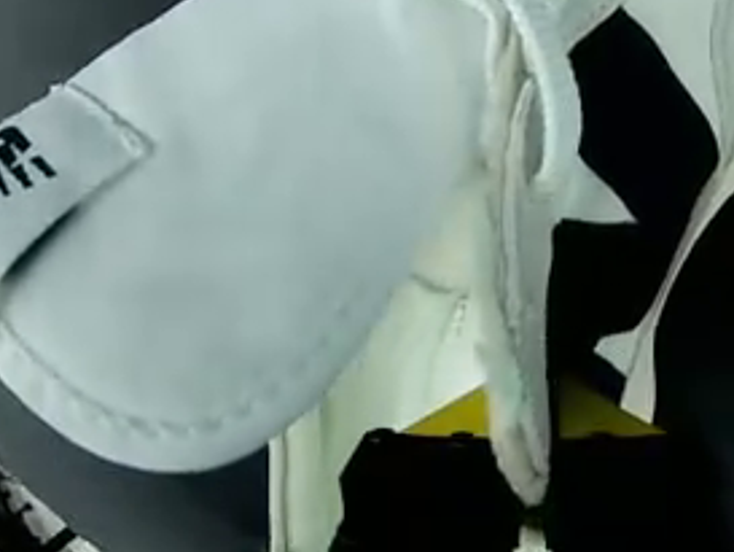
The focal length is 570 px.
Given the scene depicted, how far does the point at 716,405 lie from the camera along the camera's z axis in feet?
0.618

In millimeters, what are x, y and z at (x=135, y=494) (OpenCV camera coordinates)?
(-214, 194, 446)

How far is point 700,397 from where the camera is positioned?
0.190m

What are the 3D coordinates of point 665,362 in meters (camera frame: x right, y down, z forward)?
(0.110, 0.037, 0.192)

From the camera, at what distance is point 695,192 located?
0.542ft

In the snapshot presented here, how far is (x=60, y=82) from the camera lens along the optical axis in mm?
322

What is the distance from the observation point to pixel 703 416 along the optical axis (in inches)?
7.58

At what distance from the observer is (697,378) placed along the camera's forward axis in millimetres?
188

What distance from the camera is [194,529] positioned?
0.412 meters

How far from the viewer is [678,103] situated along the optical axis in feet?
0.520

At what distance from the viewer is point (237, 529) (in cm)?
37.6

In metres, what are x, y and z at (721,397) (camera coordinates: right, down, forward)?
(0.133, 0.054, 0.186)
